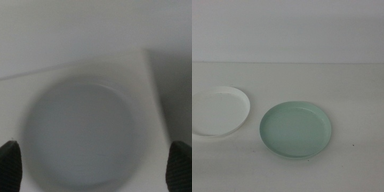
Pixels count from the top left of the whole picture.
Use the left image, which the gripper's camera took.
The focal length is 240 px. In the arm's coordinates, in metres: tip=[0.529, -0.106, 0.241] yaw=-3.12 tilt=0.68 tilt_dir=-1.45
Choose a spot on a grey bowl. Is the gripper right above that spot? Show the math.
Grey bowl: at (79, 134)
Going straight down, the gripper lands at: (98, 172)
Offset right in the image ~ -0.029 m
Offset up in the image ~ 0.057 m
Image right, in the arm's axes = (cos(yaw), sin(yaw)) = (cos(-3.12), sin(-3.12)) = (-1.000, -0.022)
Image up, in the arm's axes = (-sin(yaw), cos(yaw)) = (0.022, -1.000)
Move = offset right * image right + offset up * image up = -0.029 * (-1.000, -0.022) + 0.057 * (0.022, -1.000) = (0.030, -0.056) m
Goal = tip + move = (0.529, -0.106) + (0.030, -0.056) = (0.559, -0.162) m
Distance to move = sqrt(0.030**2 + (-0.056)**2) = 0.064 m
Lined up (within 0.02 m)? 0.064 >= 0.02, so no
